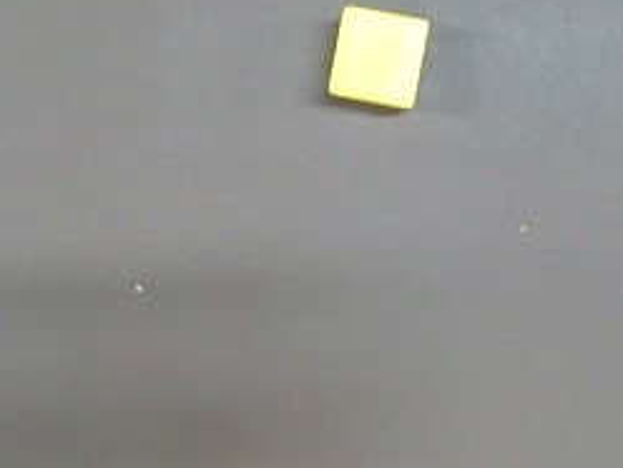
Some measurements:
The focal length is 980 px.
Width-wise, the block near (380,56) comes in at 51 mm.
